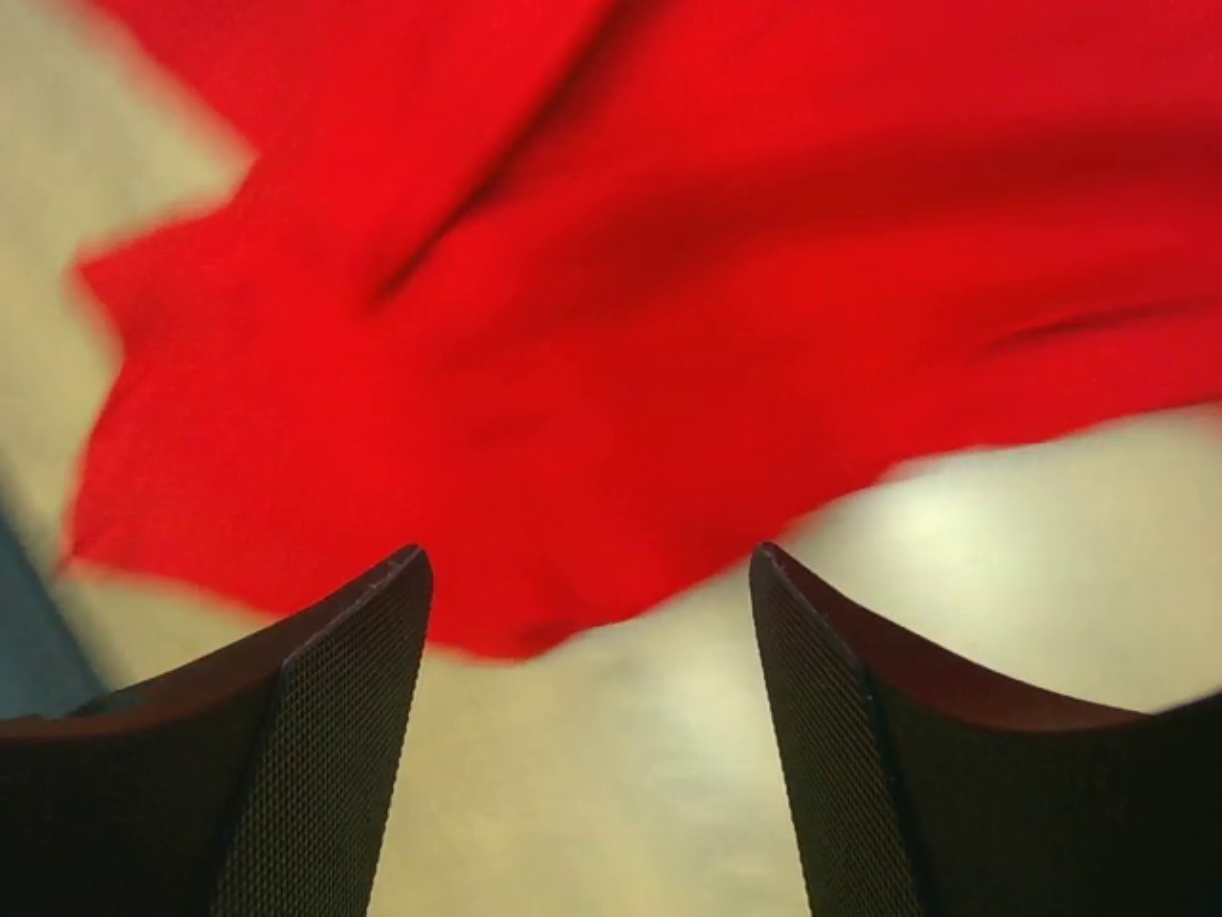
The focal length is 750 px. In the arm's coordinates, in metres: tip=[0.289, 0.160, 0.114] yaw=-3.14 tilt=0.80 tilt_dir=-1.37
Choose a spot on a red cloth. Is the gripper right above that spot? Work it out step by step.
Red cloth: at (569, 291)
Where the gripper would land: (655, 498)
Gap right in the image ~ -0.027 m
Gap up in the image ~ 0.066 m
Image right, in the arm's axes = (cos(yaw), sin(yaw)) = (cos(-3.14), sin(-3.14)) = (-1.000, -0.002)
Image up, in the arm's axes = (-sin(yaw), cos(yaw)) = (0.002, -1.000)
Move = gap right * image right + gap up * image up = -0.027 * (-1.000, -0.002) + 0.066 * (0.002, -1.000) = (0.027, -0.066) m
Goal = tip + move = (0.289, 0.160) + (0.027, -0.066) = (0.316, 0.094) m
Distance to move = sqrt(0.027**2 + (-0.066)**2) = 0.071 m
Lined up (within 0.02 m)? 0.071 >= 0.02, so no
